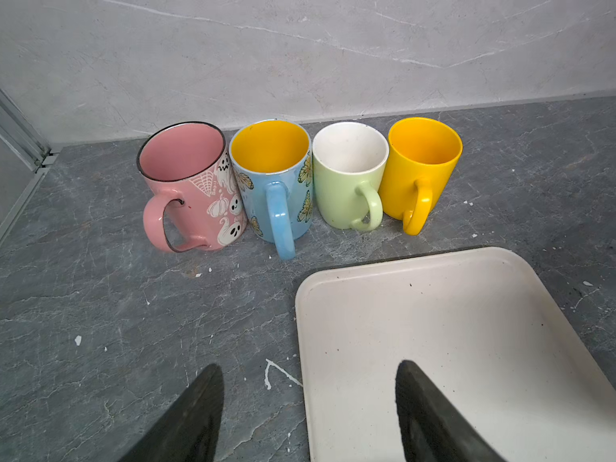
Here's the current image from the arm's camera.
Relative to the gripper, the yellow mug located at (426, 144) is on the right.
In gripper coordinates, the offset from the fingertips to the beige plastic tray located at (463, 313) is 16.7 cm right, 11.7 cm down and 15.5 cm forward.
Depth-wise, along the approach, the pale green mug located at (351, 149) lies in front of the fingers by 27.1 cm.
